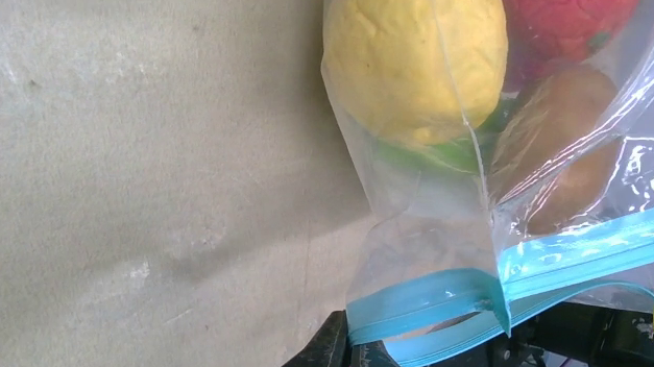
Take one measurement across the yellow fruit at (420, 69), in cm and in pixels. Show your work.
Physical span ≈ 7.0 cm
Endpoints: (324, 69), (505, 69)
Span in pixels = 505 − 324 = 181 px
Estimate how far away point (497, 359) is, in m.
0.416
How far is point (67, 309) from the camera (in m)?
0.161
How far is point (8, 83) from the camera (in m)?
0.138
